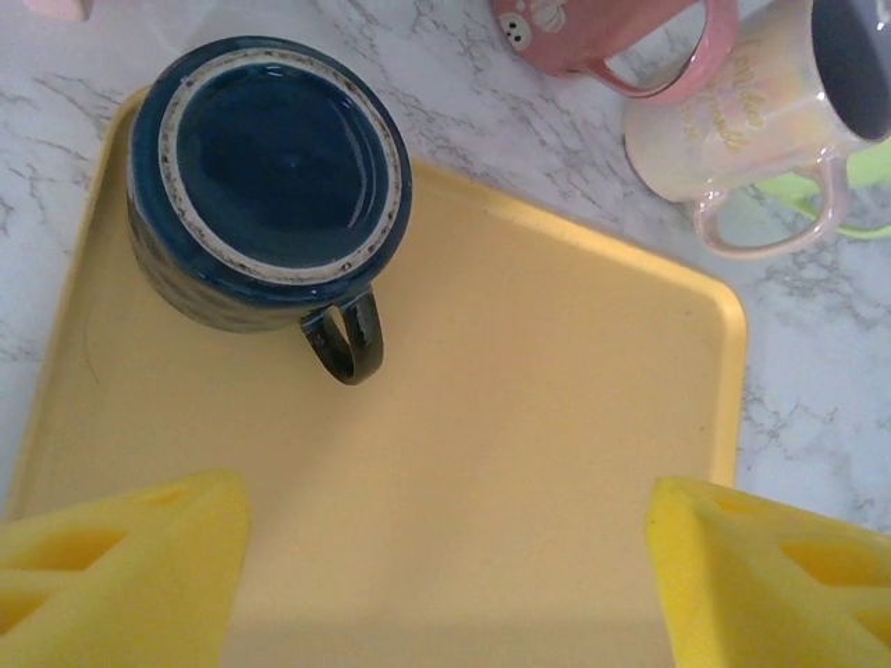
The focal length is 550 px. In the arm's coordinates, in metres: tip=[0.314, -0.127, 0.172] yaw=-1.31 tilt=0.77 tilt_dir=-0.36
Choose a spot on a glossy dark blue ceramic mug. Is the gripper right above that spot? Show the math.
Glossy dark blue ceramic mug: pixel (265, 160)
Where the gripper would land: (268, 427)
Gap right in the picture: about -0.021 m
Gap up in the picture: about 0.084 m
Picture right, in the arm's axes = (cos(yaw), sin(yaw)) = (cos(-1.31), sin(-1.31)) = (0.258, -0.966)
Picture up, in the arm's axes = (-sin(yaw), cos(yaw)) = (0.966, 0.258)
Move = gap right * picture right + gap up * picture up = -0.021 * (0.258, -0.966) + 0.084 * (0.966, 0.258) = (0.076, 0.042) m
Goal = tip + move = (0.314, -0.127) + (0.076, 0.042) = (0.390, -0.085) m
Length of the move = sqrt(0.076^2 + 0.042^2) = 0.087 m
Lined up (within 0.02 m)? 0.087 >= 0.02, so no
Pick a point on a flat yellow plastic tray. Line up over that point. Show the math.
Flat yellow plastic tray: pixel (557, 418)
Where the gripper would land: (268, 427)
Gap right in the picture: about 0.156 m
Gap up in the picture: about 0.002 m
Picture right, in the arm's axes = (cos(yaw), sin(yaw)) = (cos(-1.31), sin(-1.31)) = (0.258, -0.966)
Picture up, in the arm's axes = (-sin(yaw), cos(yaw)) = (0.966, 0.258)
Move = gap right * picture right + gap up * picture up = 0.156 * (0.258, -0.966) + 0.002 * (0.966, 0.258) = (0.042, -0.150) m
Goal = tip + move = (0.314, -0.127) + (0.042, -0.150) = (0.356, -0.277) m
Length of the move = sqrt(0.042^2 + (-0.150)^2) = 0.156 m
Already lined up (within 0.02 m)? 0.156 >= 0.02, so no
